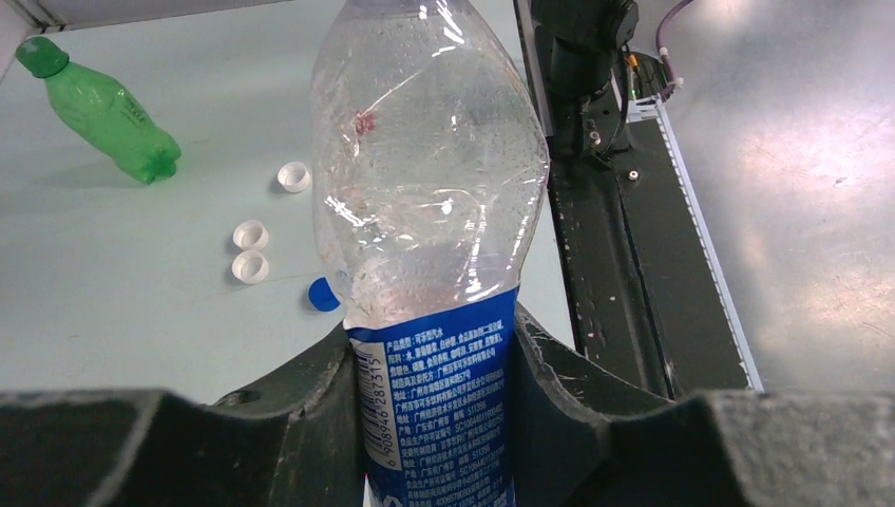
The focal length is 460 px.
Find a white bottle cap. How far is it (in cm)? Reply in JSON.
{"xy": [250, 263], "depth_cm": 44.2}
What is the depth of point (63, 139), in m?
0.557
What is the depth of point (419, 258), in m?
0.100
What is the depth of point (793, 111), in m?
0.462
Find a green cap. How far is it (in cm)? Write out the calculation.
Pixel: (41, 57)
Opposite edges: (28, 69), (54, 44)
Size in the image = √((54 − 28)² + (69 − 44)²) = 36 px
True size ≈ 2.9 cm
Distance from the camera = focal length × true size ÷ size in the image = 460 × 2.9 ÷ 36 = 37.1 cm
